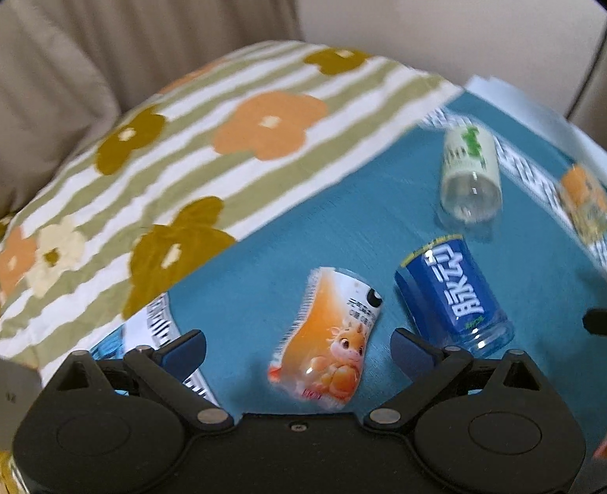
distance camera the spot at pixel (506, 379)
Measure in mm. About 69 mm from the camera.
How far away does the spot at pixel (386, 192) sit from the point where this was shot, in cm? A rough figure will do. I'd say 29 cm.
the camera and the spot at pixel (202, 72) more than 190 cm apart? no
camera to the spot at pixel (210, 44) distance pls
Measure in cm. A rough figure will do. Estimated at 100 cm.
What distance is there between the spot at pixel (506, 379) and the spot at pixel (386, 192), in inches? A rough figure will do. About 10 in.
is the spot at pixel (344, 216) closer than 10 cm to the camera no
